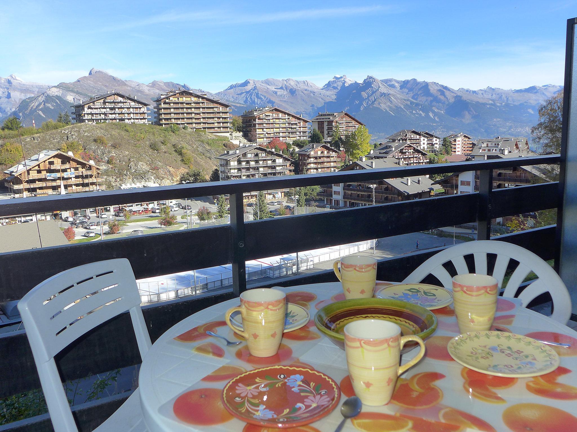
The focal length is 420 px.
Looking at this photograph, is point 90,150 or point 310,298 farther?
point 90,150

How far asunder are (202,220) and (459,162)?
1166mm

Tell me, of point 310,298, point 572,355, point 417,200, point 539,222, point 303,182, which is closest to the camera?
point 572,355

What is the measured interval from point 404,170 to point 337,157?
24.1 metres

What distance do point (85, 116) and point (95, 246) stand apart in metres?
40.3

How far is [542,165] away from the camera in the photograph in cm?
253

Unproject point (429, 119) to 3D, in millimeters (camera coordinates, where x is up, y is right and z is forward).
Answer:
(15024, 21999, 65500)

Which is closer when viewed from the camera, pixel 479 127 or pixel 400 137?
pixel 400 137

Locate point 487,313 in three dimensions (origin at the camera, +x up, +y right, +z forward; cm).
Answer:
(-16, 32, 69)

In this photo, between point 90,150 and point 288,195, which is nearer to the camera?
point 288,195

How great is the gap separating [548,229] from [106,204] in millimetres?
2289

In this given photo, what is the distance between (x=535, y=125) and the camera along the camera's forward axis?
8.77m

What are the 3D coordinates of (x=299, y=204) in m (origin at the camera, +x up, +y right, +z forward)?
(0.05, 0.05, 1.77)

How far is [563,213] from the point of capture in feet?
7.75

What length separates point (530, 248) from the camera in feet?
7.54

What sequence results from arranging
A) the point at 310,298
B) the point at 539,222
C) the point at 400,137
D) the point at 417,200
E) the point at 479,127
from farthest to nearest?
1. the point at 479,127
2. the point at 400,137
3. the point at 539,222
4. the point at 417,200
5. the point at 310,298

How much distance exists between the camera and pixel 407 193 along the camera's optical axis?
93.2 inches

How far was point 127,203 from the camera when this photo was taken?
4.11 feet

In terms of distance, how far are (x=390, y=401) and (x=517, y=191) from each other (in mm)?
1999

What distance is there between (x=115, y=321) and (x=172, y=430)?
882 millimetres

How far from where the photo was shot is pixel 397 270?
71.4 inches

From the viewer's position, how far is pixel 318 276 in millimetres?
1624

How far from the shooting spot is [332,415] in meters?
0.48
